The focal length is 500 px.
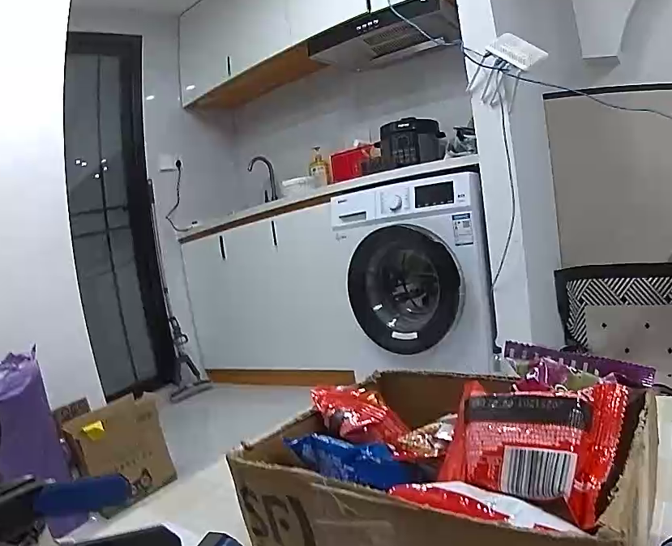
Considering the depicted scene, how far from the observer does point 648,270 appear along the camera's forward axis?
197.4cm

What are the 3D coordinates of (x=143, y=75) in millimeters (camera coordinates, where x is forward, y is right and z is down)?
(2986, -1323, -1368)

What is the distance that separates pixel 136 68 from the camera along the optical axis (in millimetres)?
2962

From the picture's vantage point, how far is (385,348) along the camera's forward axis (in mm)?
2217

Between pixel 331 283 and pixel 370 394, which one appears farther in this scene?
pixel 331 283

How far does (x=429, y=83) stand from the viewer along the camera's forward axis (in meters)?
2.551

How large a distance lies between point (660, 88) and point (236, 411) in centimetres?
261.3

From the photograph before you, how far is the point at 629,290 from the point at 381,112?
1630 millimetres

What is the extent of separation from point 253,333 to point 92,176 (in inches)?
56.86

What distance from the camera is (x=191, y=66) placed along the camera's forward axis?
317.8cm

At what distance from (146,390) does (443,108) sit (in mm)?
2398

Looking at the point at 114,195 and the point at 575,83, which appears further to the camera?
the point at 114,195

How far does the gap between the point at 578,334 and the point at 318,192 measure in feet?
4.757

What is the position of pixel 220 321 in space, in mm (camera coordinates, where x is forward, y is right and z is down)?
(3022, -712, 267)

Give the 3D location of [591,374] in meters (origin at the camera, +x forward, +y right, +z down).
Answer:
(0.272, 0.156, 0.058)

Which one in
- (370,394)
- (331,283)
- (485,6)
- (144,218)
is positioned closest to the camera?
(370,394)

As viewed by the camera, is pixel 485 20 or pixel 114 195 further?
pixel 114 195

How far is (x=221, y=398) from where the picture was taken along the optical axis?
2745mm

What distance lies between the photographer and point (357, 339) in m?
2.406

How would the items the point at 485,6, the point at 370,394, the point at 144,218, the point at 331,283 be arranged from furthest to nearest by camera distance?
the point at 144,218, the point at 331,283, the point at 485,6, the point at 370,394

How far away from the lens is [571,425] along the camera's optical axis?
187mm

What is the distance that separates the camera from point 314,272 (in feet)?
8.232

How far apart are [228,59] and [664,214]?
8.678ft
